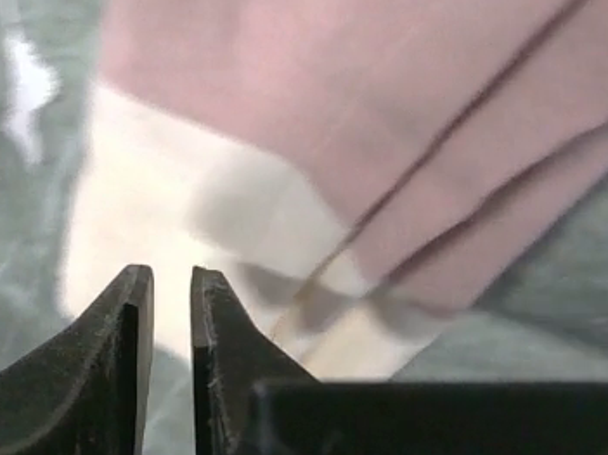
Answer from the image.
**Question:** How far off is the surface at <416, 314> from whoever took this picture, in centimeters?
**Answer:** 14.6 cm

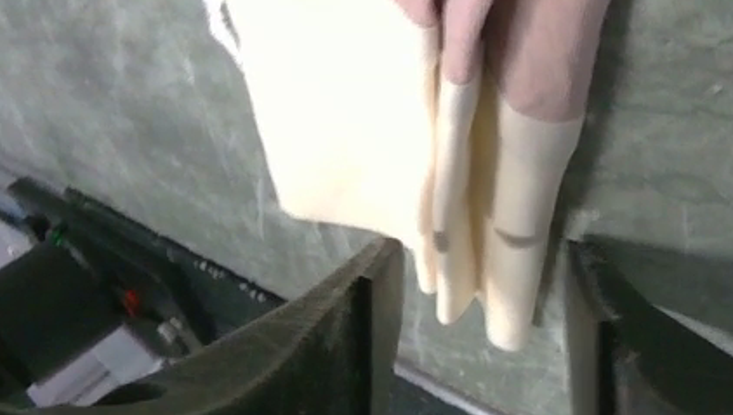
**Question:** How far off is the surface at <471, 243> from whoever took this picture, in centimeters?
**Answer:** 15.6 cm

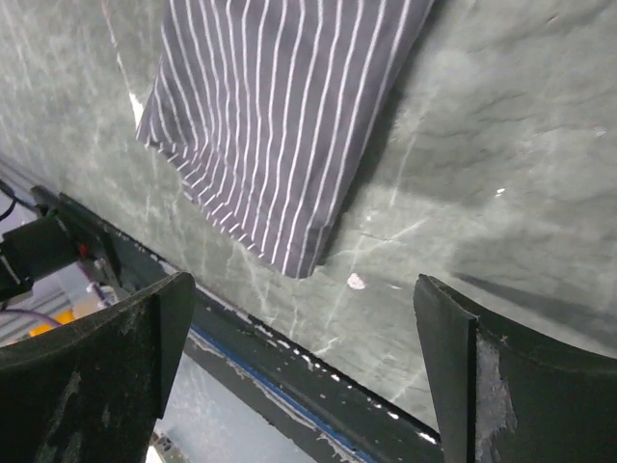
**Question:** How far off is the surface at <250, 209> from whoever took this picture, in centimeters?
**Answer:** 21.9 cm

